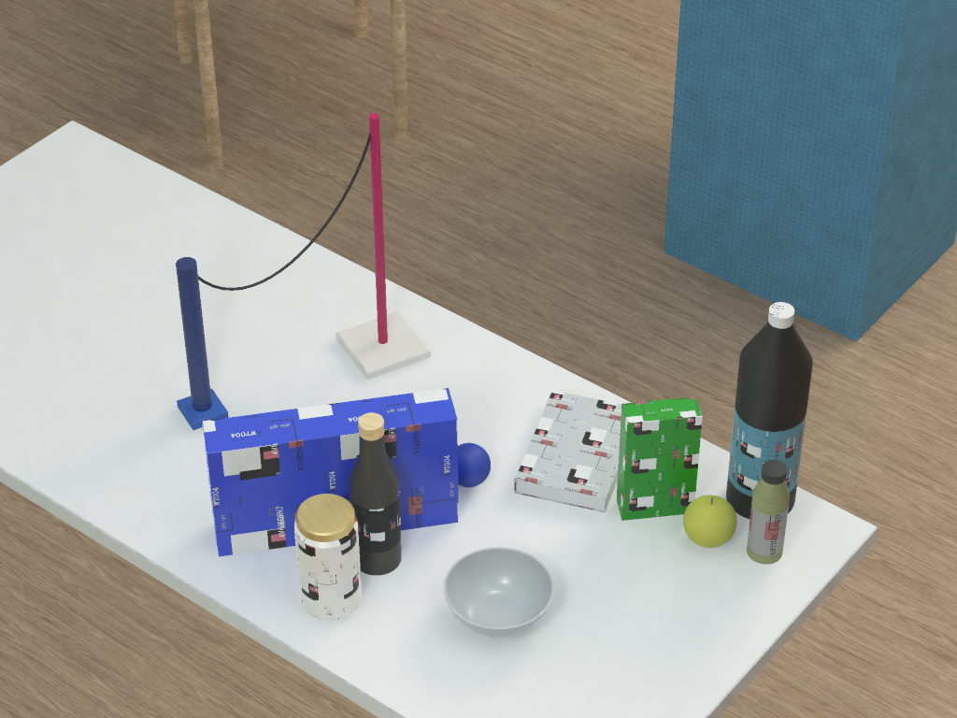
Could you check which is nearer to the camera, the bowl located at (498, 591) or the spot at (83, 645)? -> The bowl located at (498, 591)
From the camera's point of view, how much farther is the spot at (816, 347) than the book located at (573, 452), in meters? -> 1.2m
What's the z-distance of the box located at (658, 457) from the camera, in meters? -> 2.8m
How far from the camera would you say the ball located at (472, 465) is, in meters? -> 2.8m
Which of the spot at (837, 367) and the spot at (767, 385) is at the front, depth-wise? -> The spot at (767, 385)
